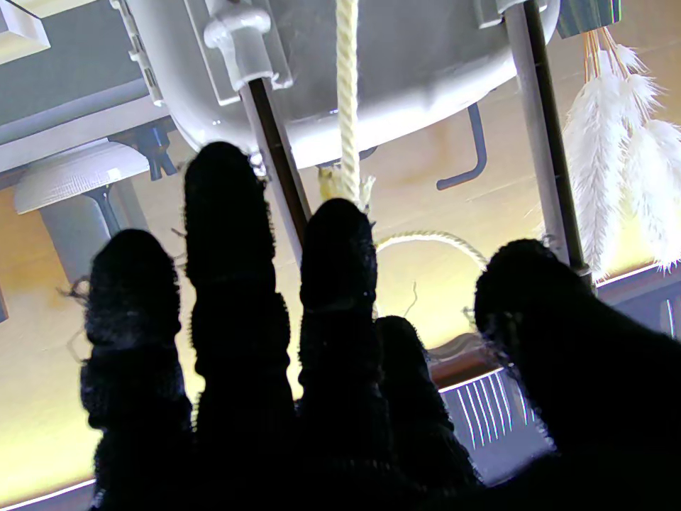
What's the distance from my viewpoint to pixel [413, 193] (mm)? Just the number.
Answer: 455
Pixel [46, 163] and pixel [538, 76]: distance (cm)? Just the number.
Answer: 46.7
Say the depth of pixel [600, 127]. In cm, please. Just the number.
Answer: 47.9
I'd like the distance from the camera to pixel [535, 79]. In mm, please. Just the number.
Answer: 166
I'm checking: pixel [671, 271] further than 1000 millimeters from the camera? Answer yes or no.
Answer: no
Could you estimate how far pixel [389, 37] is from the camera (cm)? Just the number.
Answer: 18.2
